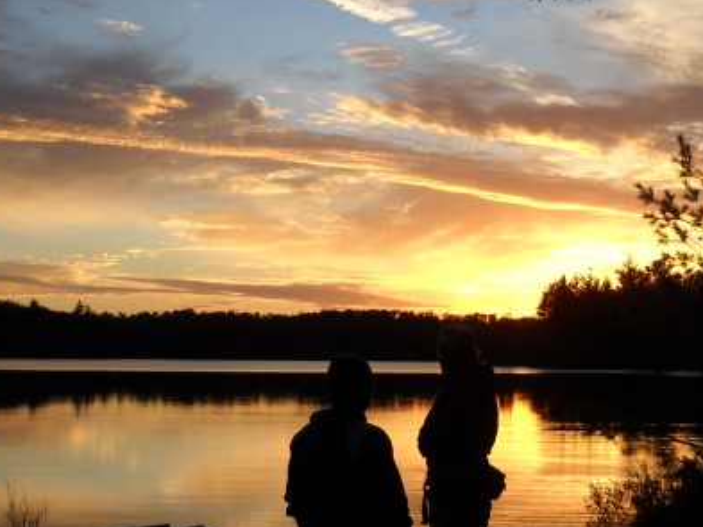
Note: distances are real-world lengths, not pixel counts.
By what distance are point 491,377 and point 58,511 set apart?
18.4 m

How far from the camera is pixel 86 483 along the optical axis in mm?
29243

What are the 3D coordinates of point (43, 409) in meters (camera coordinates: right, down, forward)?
(-16.03, 7.66, 56.69)

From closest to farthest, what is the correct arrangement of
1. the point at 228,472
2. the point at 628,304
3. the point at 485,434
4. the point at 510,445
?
the point at 485,434, the point at 628,304, the point at 228,472, the point at 510,445

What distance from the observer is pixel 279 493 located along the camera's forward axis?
27.3 meters

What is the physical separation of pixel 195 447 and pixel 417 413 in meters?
20.8

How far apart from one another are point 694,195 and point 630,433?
4.70 meters

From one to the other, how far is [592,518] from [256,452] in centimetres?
1666

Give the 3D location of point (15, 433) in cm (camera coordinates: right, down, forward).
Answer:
(-1325, 671, 4284)

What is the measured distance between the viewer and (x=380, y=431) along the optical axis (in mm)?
6619

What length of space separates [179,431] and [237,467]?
535 inches

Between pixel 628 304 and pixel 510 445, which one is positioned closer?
pixel 628 304

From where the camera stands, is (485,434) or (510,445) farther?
(510,445)

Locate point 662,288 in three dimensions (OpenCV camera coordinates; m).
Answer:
(5.99, 0.49, 20.85)

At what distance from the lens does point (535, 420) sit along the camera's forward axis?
183 feet

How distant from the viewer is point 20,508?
23.0 meters

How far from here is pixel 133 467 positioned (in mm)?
32872

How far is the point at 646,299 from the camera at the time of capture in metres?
20.6

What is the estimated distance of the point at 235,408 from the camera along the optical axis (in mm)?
61731

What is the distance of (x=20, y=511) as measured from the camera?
2253 cm

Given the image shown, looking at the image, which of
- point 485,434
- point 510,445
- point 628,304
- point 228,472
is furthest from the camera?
point 510,445

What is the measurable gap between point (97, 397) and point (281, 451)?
35556mm

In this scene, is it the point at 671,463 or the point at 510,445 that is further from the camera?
the point at 510,445
